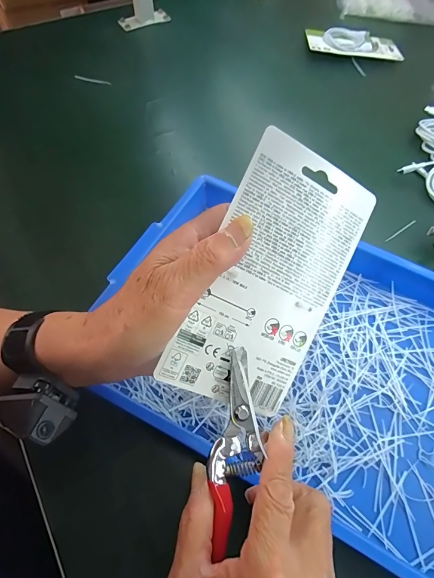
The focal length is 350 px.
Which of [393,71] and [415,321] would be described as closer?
[415,321]

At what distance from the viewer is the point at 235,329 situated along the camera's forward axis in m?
0.231

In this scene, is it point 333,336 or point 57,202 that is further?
point 57,202

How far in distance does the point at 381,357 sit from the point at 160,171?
1.236ft

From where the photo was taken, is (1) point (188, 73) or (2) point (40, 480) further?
(1) point (188, 73)

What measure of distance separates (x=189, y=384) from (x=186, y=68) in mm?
593

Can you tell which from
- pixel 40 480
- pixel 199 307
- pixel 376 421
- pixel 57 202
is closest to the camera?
pixel 199 307

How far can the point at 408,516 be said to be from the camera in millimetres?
305

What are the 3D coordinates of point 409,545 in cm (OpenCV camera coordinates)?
(16.4, 22.0, 29.6)

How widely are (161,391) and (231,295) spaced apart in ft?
0.541

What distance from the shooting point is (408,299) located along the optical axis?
0.405m

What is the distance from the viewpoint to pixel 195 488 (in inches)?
9.03

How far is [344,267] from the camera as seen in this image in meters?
0.251

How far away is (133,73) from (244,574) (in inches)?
27.38

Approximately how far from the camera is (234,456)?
0.755ft

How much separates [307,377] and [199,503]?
0.581 ft

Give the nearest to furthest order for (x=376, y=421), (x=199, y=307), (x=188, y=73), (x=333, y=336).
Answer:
(x=199, y=307)
(x=376, y=421)
(x=333, y=336)
(x=188, y=73)

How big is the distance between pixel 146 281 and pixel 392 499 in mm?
297

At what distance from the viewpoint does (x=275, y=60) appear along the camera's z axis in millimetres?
624

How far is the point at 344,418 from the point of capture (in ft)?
1.116

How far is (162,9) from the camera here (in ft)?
2.249

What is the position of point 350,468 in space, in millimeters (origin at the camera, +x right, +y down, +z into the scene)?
(123, 166, 320)

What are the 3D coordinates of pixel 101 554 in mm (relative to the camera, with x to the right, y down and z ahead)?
(-97, 224, 292)
